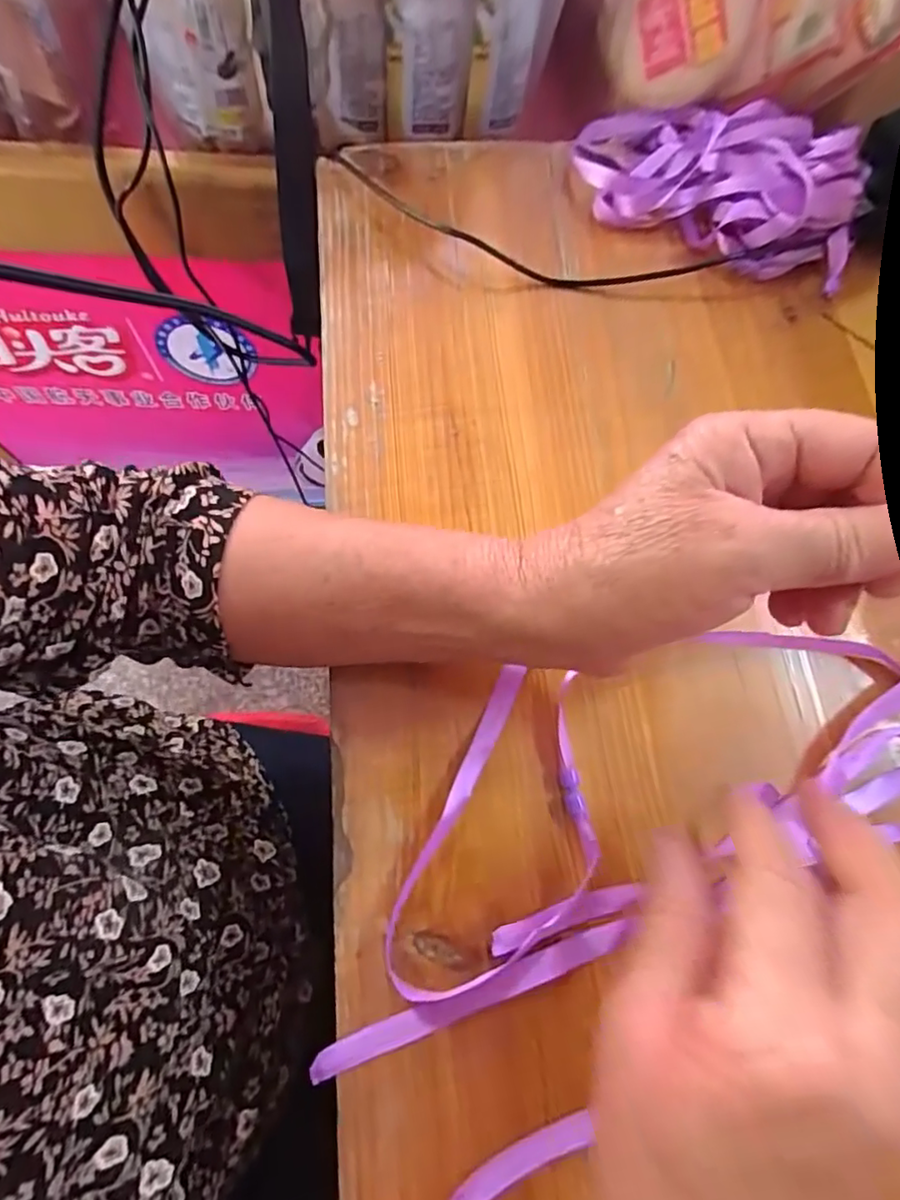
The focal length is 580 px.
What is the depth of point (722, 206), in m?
0.334
